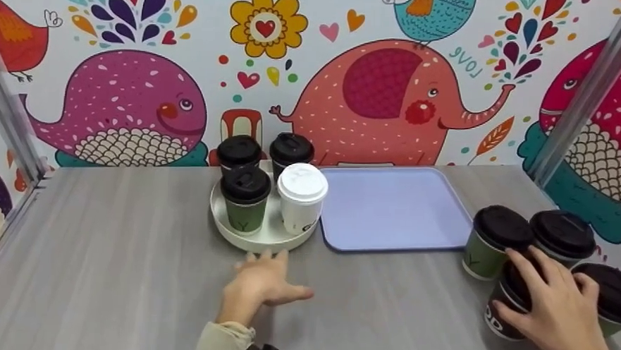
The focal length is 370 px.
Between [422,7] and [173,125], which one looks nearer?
[422,7]

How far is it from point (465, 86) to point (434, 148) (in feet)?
0.536

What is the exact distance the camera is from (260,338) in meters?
0.577

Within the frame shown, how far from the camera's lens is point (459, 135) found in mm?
888

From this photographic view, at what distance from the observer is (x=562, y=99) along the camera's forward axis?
0.852 m

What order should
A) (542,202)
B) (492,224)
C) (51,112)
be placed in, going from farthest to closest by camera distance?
1. (542,202)
2. (51,112)
3. (492,224)

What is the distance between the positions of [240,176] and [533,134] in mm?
697

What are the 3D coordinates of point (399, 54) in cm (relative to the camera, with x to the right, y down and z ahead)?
(17.4, -23.6, 72.4)

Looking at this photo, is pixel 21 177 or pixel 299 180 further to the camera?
pixel 21 177

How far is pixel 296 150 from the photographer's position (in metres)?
0.709

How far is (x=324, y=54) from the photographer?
2.309 feet

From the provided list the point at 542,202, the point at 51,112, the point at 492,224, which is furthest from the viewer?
the point at 542,202

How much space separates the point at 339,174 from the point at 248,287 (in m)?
0.444

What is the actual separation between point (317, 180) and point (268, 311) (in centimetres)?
22.8

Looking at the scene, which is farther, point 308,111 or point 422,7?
point 308,111

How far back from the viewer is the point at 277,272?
0.499 meters

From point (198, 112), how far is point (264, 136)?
0.153 m

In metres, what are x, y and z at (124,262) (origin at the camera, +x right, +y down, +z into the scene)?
(-0.333, 0.156, 0.640)

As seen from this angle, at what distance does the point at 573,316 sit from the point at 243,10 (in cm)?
65.4

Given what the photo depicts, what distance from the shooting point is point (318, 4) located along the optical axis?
64.0 centimetres

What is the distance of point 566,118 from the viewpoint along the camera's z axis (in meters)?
0.868

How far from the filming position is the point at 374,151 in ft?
2.903

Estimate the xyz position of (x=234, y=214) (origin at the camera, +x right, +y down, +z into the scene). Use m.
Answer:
(-0.138, 0.071, 0.662)
